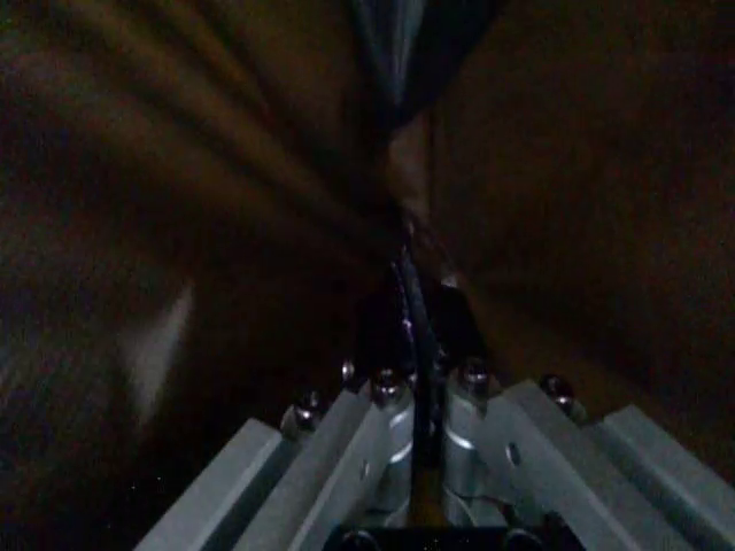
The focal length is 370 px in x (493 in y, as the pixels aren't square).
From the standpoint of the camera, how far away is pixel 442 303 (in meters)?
0.115
